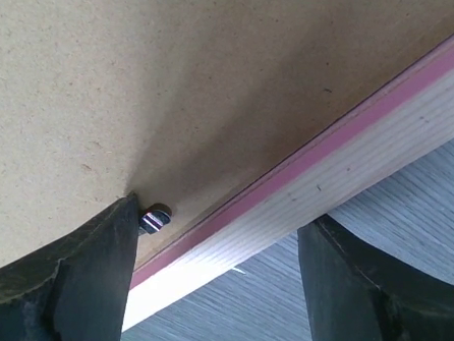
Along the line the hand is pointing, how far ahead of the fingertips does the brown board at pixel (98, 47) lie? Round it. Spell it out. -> Two centimetres.
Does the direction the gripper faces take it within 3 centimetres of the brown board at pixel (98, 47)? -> No.
